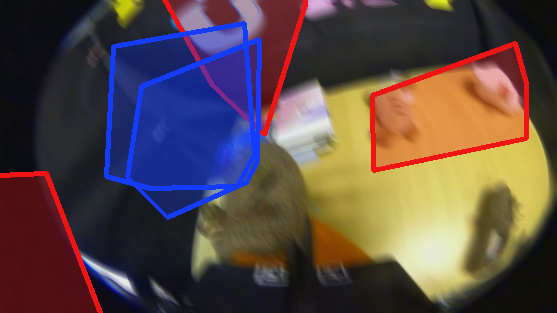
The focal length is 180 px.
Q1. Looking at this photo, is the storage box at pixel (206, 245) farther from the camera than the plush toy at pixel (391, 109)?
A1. no

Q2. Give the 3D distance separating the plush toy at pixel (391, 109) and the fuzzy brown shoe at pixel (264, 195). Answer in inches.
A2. 16.2 inches

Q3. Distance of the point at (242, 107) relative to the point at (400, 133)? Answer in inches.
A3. 28.1 inches

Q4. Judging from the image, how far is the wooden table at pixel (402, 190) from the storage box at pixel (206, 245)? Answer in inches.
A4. 17.2 inches

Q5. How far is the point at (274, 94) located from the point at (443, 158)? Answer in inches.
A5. 26.6 inches

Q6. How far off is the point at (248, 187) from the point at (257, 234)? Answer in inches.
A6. 1.6 inches

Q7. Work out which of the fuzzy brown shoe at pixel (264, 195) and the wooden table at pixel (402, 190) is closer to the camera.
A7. the fuzzy brown shoe

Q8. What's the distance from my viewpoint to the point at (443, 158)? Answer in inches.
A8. 11.4 inches

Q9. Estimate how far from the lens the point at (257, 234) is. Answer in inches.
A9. 4.0 inches

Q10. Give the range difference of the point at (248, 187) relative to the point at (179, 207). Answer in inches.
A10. -26.5 inches

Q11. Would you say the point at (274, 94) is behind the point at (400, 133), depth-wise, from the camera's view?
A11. yes

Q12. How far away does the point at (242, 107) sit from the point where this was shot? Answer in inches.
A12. 33.6 inches

